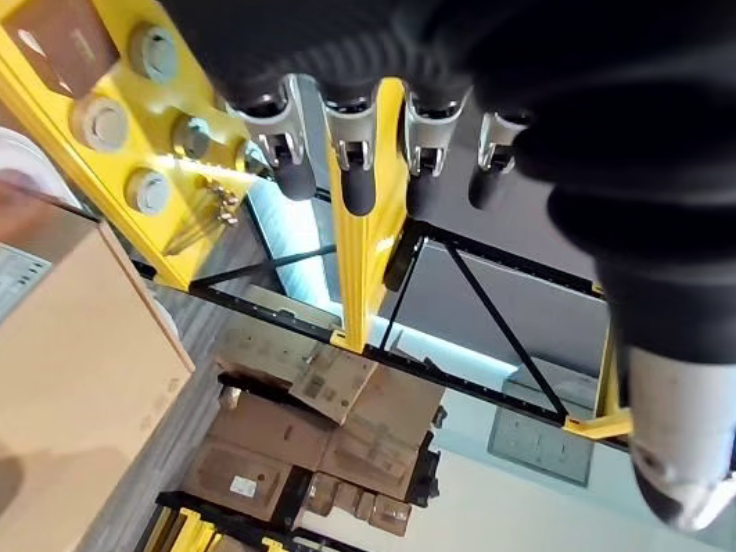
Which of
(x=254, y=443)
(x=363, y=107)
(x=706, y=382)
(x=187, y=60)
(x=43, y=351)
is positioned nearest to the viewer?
(x=706, y=382)

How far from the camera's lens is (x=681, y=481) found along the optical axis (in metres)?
0.08

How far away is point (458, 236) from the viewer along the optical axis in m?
1.08

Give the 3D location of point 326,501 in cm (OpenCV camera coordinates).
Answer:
(-17.7, 94.9, 174.4)

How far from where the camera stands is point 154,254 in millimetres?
927

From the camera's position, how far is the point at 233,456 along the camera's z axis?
5.911ft

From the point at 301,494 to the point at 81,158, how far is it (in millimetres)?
1506

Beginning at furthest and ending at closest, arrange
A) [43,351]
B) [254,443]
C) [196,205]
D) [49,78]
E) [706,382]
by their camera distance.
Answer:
[254,443]
[196,205]
[49,78]
[43,351]
[706,382]

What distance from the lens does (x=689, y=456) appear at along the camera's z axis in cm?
7.2

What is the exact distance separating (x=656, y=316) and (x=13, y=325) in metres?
0.42

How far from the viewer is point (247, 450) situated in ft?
5.95

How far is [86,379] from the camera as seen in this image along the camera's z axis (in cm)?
42.0

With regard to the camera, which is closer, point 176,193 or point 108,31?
point 108,31

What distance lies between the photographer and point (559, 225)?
2.81 inches

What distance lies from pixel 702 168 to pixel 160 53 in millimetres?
875

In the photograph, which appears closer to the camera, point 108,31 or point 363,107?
point 363,107

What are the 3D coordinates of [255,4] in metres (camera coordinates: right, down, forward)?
(-0.016, -0.039, 0.069)

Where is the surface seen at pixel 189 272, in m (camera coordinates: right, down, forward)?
(-0.421, -0.005, 1.054)

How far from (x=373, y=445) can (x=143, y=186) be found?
4.294 ft

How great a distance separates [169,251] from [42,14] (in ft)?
1.54

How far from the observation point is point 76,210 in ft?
1.29

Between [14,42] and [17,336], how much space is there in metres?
0.42

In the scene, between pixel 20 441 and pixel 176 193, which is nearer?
pixel 20 441
